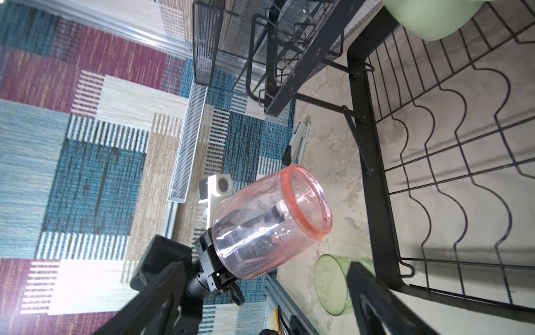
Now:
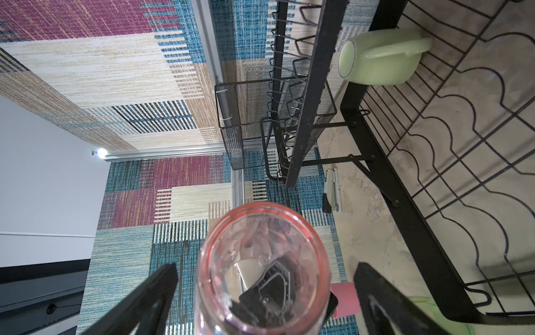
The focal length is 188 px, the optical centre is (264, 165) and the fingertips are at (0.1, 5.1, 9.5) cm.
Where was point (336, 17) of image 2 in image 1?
out of view
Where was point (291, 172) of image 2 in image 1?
[280, 94]
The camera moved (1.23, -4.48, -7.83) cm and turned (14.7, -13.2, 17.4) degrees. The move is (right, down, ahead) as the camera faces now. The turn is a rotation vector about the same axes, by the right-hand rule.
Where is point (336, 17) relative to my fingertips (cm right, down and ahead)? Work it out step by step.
In image 1: out of view, so can't triangulate
Depth ≈ 14.4 cm
Right of the camera ≈ 5.6 cm
Down from the camera ≈ -10.6 cm
Offset = (right, down, depth) − fingertips = (5.6, -10.6, 14.4) − (0.1, 5.1, 9.5) = (5.5, -15.7, 4.9) cm
Between the fingers? no
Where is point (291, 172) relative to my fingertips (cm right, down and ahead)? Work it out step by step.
In image 1: (280, 94)
Lens distortion: small, but non-square pixels can throw off triangulation
Depth ≈ 30.3 cm
Right of the camera = (x − centre x) × depth / focal length = (291 − 264) × 30.3 / 188 = 4.4 cm
Down from the camera = (y − centre y) × depth / focal length = (172 − 165) × 30.3 / 188 = 1.1 cm
Offset = (right, down, depth) − fingertips = (4.4, 1.1, 30.3) − (0.1, 5.1, 9.5) = (4.3, -4.0, 20.8) cm
Between the fingers? no
